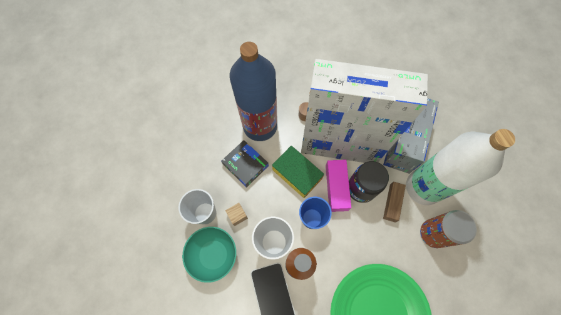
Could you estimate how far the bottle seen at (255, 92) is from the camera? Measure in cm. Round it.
approximately 63 cm
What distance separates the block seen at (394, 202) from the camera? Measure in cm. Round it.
approximately 77 cm
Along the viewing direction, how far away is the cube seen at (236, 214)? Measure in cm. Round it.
approximately 76 cm
